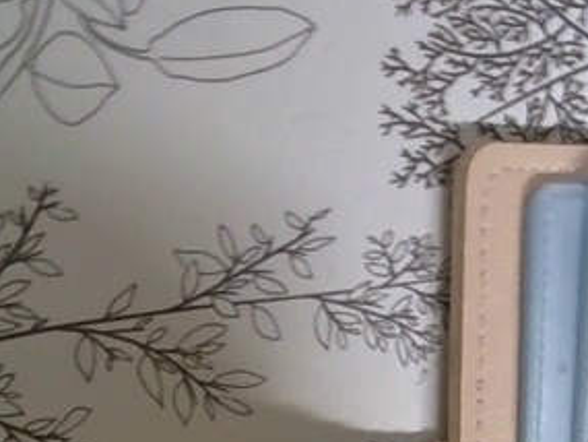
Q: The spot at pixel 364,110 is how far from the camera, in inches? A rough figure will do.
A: 4 in.
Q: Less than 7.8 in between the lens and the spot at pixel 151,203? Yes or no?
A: Yes.
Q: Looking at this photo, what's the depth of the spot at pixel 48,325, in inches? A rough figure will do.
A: 4 in.
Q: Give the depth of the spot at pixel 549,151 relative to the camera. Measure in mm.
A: 112 mm.
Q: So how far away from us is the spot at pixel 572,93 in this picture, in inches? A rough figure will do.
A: 5 in.
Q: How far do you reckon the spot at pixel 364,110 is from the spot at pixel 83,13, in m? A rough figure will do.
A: 0.04 m.
